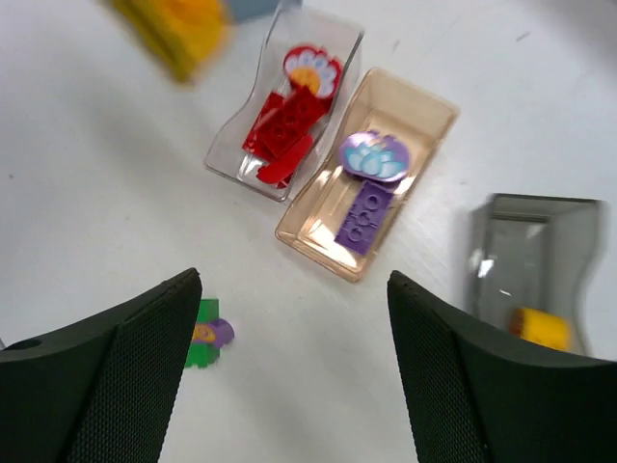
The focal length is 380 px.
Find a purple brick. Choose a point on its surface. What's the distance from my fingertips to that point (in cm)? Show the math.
Where the fingertips would meet: at (292, 279), depth ≈ 14.9 cm
Purple brick: at (364, 216), depth ≈ 34.4 cm
Ahead = object depth − fingertip depth = 34.4 − 14.9 = 19.5 cm
Right of the fingertips ≈ 5.7 cm
Down from the fingertips ≈ -3.5 cm
Distance = √(ahead² + right² + down²) = √(19.5² + 5.7² + (-3.5)²) = 20.6 cm
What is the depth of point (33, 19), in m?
0.443
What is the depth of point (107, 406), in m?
0.083
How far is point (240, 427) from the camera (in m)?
0.370
